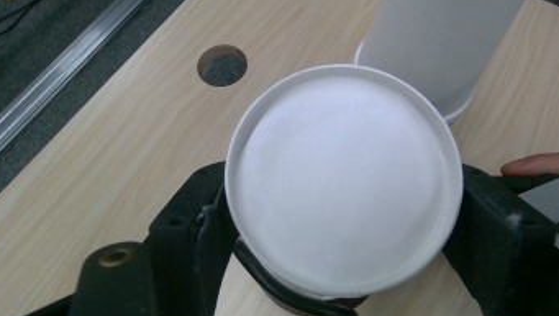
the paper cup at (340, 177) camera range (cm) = 8.3
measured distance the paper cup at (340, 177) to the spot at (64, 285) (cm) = 29.8
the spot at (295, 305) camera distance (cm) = 15.4
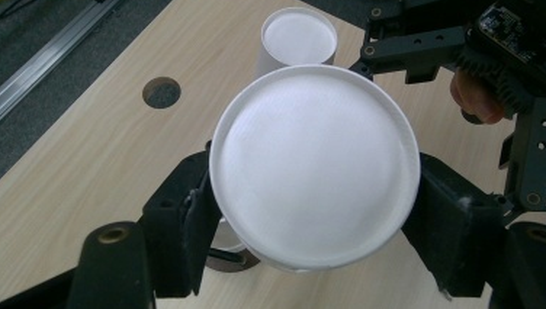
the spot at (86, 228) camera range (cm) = 35.5
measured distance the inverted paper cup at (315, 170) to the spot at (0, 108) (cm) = 138.1
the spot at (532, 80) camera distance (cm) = 13.5
